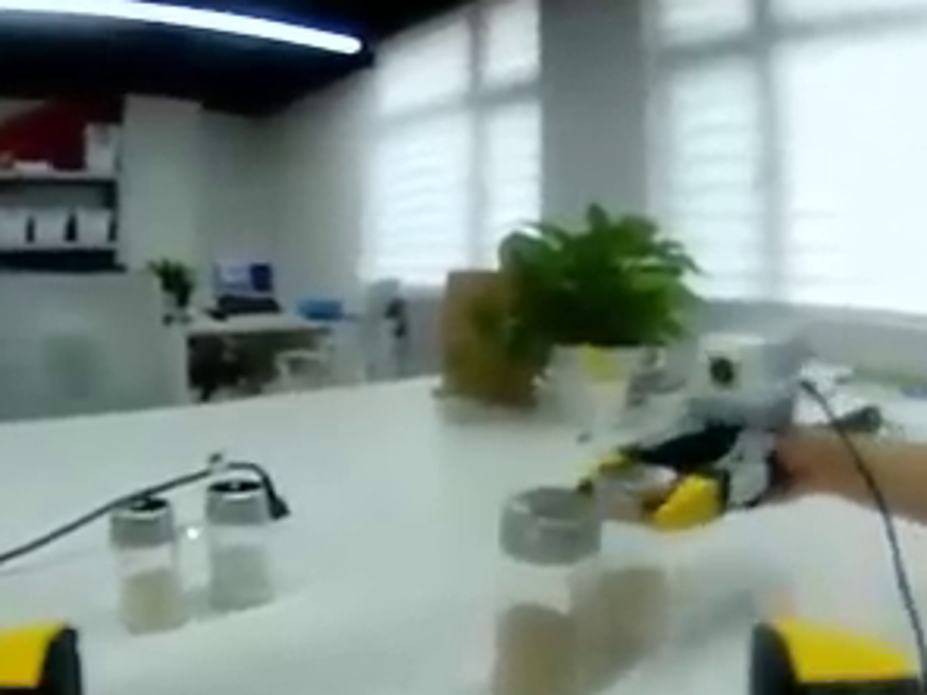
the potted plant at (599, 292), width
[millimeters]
About 317 mm.
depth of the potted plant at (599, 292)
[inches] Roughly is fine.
About 41 in.
